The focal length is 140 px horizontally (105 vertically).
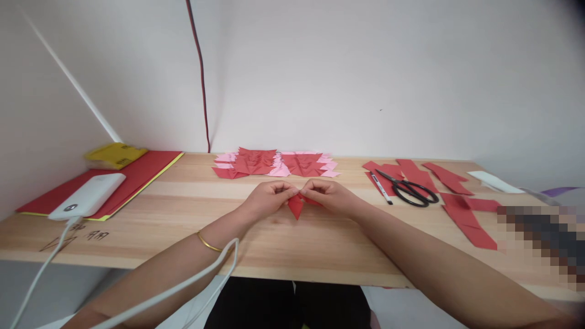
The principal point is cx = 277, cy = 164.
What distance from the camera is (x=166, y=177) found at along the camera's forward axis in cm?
41.5

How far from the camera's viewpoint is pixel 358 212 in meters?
0.246

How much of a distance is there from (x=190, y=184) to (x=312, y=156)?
1.196 ft

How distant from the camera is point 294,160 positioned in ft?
1.440

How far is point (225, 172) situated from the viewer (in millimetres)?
415

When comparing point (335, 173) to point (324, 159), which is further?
point (324, 159)

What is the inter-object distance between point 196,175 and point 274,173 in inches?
8.91

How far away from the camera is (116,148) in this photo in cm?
46.5

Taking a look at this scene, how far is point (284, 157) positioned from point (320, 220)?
0.251m

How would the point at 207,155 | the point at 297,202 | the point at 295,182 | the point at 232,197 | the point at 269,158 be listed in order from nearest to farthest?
the point at 297,202, the point at 232,197, the point at 295,182, the point at 269,158, the point at 207,155

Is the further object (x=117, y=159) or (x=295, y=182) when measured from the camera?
(x=117, y=159)

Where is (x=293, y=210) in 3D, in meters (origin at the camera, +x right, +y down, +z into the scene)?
(0.031, 0.117, 0.278)

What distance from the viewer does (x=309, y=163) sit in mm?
423

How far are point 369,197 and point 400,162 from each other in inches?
8.76

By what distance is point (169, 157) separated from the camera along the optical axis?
498mm

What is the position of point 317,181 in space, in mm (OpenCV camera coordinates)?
(80, 46, 290)

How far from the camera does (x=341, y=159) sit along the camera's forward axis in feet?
1.528

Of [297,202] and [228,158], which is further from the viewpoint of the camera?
[228,158]

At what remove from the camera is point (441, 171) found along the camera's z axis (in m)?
0.425

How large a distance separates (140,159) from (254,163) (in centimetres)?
39.4

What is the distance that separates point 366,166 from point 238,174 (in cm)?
38.7

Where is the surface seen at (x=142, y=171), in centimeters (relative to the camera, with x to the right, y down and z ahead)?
(-40.8, 2.6, 43.9)

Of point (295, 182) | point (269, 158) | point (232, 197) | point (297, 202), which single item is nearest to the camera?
point (297, 202)
